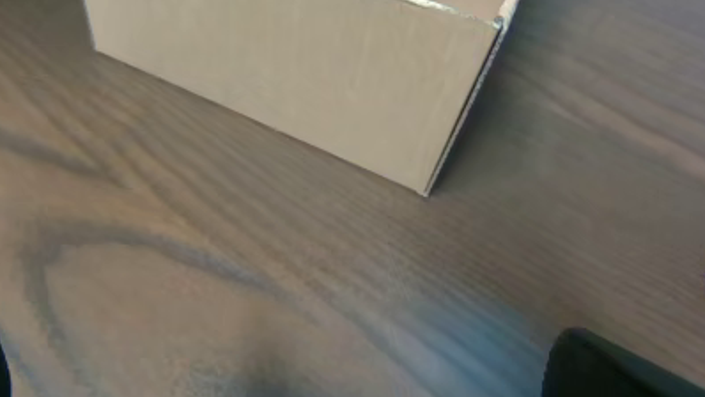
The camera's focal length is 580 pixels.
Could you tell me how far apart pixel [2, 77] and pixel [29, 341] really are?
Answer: 14.9 cm
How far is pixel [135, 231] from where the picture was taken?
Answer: 23.6 cm
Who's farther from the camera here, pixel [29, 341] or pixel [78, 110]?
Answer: Pixel [78, 110]
